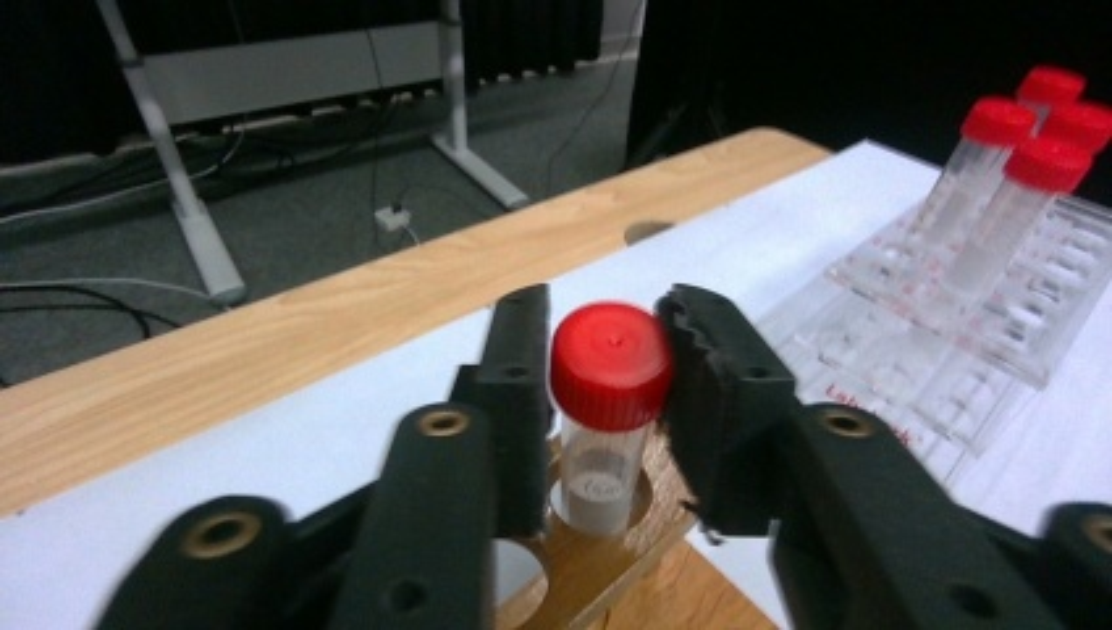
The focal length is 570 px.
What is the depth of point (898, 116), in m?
0.997
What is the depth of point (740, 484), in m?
0.073
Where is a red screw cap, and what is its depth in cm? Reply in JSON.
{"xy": [1047, 164], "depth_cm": 18.1}
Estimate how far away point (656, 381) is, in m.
0.080
